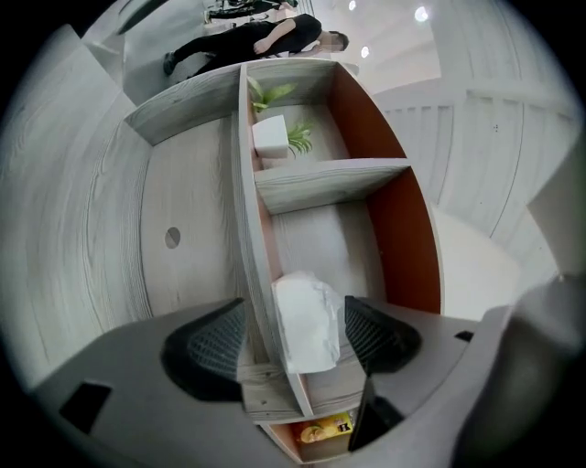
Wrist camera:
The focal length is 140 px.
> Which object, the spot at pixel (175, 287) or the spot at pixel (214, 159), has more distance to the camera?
The spot at pixel (214, 159).
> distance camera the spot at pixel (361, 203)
Approximately 27.5 centimeters.
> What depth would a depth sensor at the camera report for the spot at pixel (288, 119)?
Approximately 29.4 centimeters.
